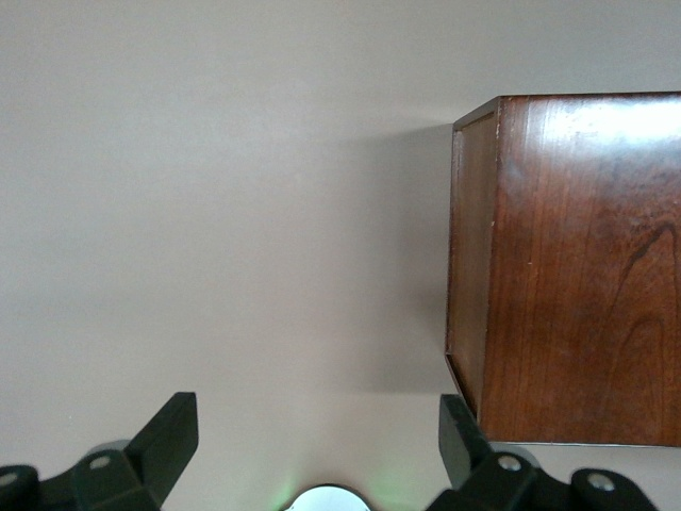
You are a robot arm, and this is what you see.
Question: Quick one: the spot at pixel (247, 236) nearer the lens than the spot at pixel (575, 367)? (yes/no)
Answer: No.

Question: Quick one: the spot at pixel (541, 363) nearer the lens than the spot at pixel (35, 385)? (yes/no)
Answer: Yes.

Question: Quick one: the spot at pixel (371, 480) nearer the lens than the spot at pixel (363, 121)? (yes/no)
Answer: No.

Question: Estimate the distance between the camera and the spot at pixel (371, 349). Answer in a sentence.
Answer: The distance from the camera to the spot at pixel (371, 349) is 639 millimetres.

